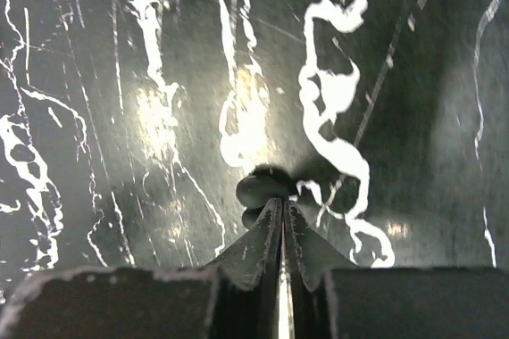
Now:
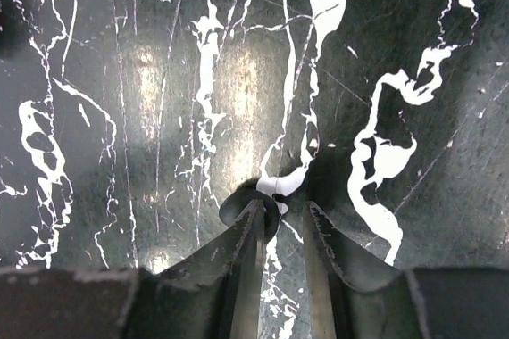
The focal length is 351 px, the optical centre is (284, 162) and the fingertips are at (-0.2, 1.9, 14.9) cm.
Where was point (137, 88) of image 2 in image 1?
[95, 79]
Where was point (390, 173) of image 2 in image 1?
[341, 106]
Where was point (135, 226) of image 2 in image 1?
[121, 217]
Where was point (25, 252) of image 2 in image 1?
[30, 267]
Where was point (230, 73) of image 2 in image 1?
[174, 43]
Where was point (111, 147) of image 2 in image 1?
[84, 143]
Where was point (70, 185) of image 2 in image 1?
[56, 189]
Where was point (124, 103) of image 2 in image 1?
[87, 96]
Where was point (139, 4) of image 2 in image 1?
out of view
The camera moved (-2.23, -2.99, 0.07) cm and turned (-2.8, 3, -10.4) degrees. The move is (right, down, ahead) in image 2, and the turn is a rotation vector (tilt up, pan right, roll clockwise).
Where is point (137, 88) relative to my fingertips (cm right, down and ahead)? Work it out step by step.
Same point in image 1: (95, 79)
Lens distortion: small
Corrected for the turn = (95, 79) rotated by (2.8, -3, 10.4) degrees = (88, 22)
Disparity in y = 22 - 88 = -66 px
Pixels from centre = 22 - 162 = -140 px
Depth = (focal length * move down - pixels from centre * move ahead) / disparity = (351 * (-2.99) - (-140) * 0.07) / (-66) = (-1049.49 - (-9.8)) / (-66) = -1039.69 / (-66) = 15.8 cm
Right of the camera = (x - centre x) * depth / focal length = (137 - 284) * 15.8 / 351 = -6.6 cm
Down from the camera = (y - centre y) * depth / focal length = (88 - 162) * 15.8 / 351 = -3.3 cm
From the fingertips = (right, down, depth) - fingertips = (-6.6, -3.3, 15.8) - (-0.2, 1.9, 14.9) = (-6.4, -5.2, 0.9) cm
Between the fingers? no
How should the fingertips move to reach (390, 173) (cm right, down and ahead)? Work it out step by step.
Same point in image 1: (341, 106)
Lens distortion: small
Corrected for the turn = (341, 106) rotated by (2.8, -3, 10.4) degrees = (333, 98)
Disparity in y = 98 - 173 = -75 px
Pixels from centre = 98 - 162 = -64 px
Depth = (focal length * move down - pixels from centre * move ahead) / disparity = (351 * (-2.99) - (-64) * 0.07) / (-75) = (-1049.49 - (-4.48)) / (-75) = -1045.01 / (-75) = 13.9 cm
Right of the camera = (x - centre x) * depth / focal length = (390 - 284) * 13.9 / 351 = 4.2 cm
Down from the camera = (y - centre y) * depth / focal length = (173 - 162) * 13.9 / 351 = 0.4 cm
From the fingertips = (right, down, depth) - fingertips = (4.2, 0.4, 13.9) - (-0.2, 1.9, 14.9) = (4.4, -1.5, -1.0) cm
Between the fingers? maybe
